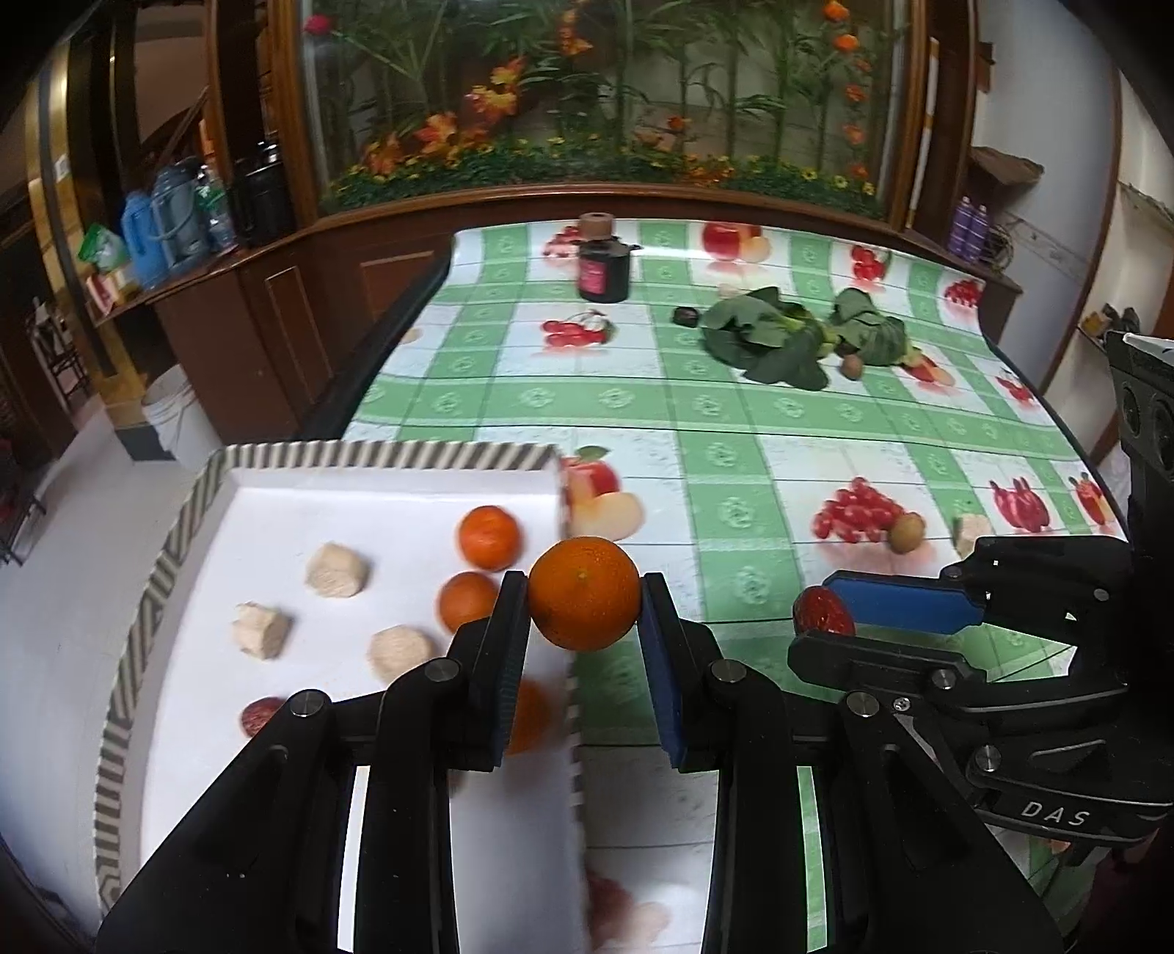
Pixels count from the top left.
Input: What's the actual width across the small round fruit at (486, 534)?
Output: Around 1.3 in
Input: What's the brown round fruit at (585, 584)'s width?
Output: Around 1.1 in
Input: What depth would a depth sensor at the camera report for the tray?
Output: Around 9.0 in
Input: how far is the brown round fruit at (585, 584) from the tray at (258, 511) in real life
Output: Around 9.3 in
Input: Quick one: the small round fruit at (486, 534) or the brown round fruit at (585, 584), which is farther out from the camera?
Output: The small round fruit
